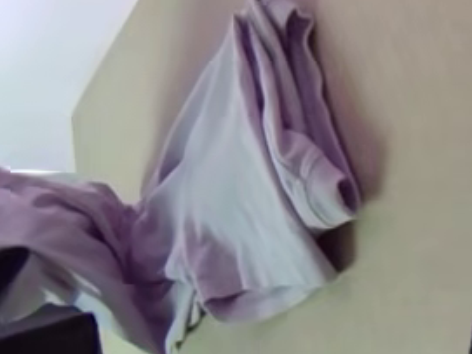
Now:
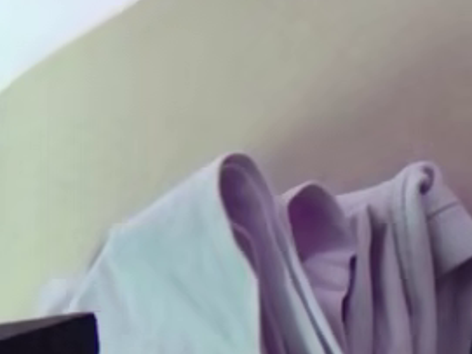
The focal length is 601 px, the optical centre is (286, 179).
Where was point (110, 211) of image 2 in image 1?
[157, 128]
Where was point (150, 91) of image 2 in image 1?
[160, 43]
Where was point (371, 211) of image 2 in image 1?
[240, 18]
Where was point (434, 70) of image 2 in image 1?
out of view
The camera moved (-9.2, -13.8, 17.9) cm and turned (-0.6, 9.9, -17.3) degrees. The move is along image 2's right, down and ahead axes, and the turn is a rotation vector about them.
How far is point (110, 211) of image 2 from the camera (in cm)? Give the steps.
Same point in image 1: (157, 128)
Lens distortion: too large to triangulate
Estimated depth ≈ 42.0 cm
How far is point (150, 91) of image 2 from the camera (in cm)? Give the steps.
Same point in image 1: (160, 43)
Lens distortion: too large to triangulate
Estimated depth ≈ 40.9 cm
